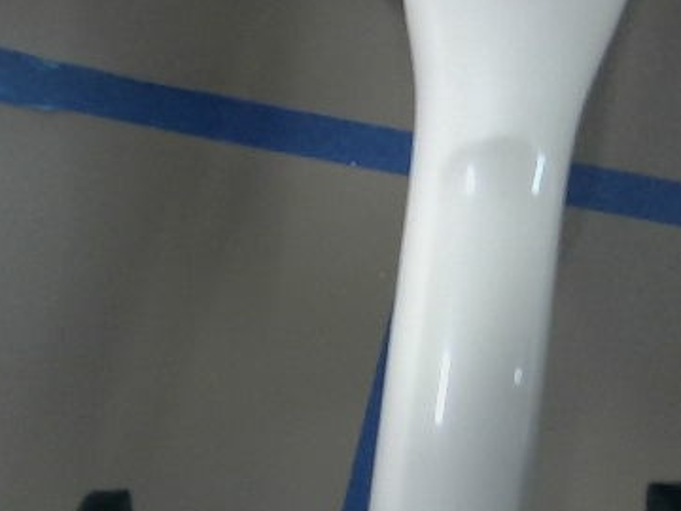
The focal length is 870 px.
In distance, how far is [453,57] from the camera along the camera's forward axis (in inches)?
5.06

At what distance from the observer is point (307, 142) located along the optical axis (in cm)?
18.5

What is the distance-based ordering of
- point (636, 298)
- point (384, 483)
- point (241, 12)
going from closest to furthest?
point (384, 483) → point (241, 12) → point (636, 298)

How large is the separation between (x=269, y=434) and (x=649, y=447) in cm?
9.1

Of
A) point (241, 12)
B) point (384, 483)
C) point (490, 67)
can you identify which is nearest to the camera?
point (490, 67)

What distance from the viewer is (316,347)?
0.203 meters

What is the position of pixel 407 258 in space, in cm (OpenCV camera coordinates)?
(1.1, 0.0, 14.4)

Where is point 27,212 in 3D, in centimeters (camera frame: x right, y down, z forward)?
(-6.8, -0.9, 18.9)

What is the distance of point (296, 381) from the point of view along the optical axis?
20.6cm

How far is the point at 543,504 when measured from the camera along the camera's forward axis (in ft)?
0.721

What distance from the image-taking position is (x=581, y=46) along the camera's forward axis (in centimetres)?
12.6

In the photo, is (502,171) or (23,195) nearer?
(502,171)

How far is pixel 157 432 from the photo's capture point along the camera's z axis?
0.689ft

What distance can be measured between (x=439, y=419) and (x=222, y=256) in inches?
2.88

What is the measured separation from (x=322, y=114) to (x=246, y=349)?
0.058m

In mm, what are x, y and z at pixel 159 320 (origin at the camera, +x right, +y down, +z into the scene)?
(-41, 15, 200)

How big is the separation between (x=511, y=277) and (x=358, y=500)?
0.103m

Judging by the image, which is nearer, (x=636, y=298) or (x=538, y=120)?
(x=538, y=120)

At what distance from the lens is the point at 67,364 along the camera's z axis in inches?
7.99

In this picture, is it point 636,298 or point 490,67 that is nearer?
point 490,67

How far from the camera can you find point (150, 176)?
187mm

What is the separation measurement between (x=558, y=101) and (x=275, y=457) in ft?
0.395

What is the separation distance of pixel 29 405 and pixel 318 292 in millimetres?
74
